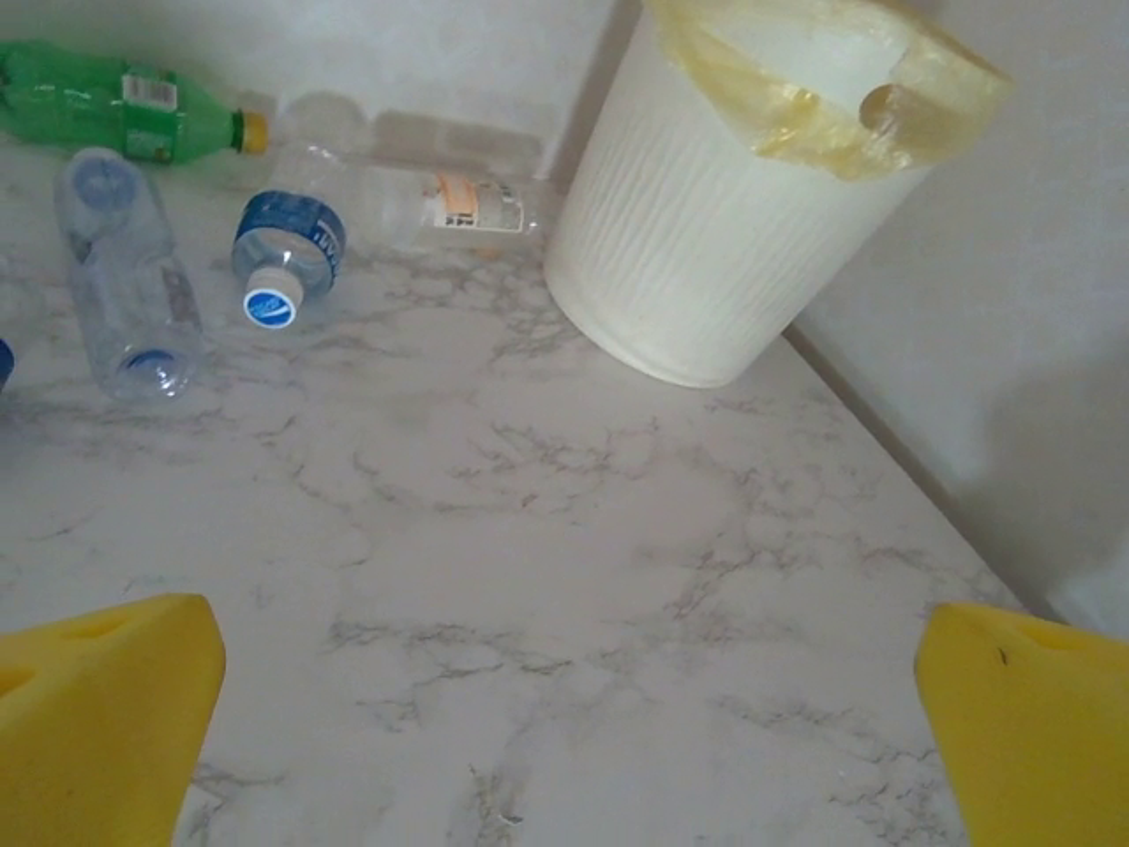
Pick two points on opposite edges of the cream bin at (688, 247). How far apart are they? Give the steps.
Real span ≈ 21.9 cm
Edges: (615, 80), (857, 248)
Span in the image = sqrt((857 - 615)^2 + (248 - 80)^2) = 295 px
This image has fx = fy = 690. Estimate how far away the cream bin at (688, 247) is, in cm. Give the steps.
Distance from the camera = focal length * real span / span in the image = 690 * 21.9 / 295 = 51.2 cm
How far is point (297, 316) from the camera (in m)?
0.456
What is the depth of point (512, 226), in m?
0.581
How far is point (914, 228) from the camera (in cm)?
69.4
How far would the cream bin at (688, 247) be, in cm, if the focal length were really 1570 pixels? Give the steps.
Distance from the camera = focal length * real span / span in the image = 1570 * 21.9 / 295 = 116.6 cm
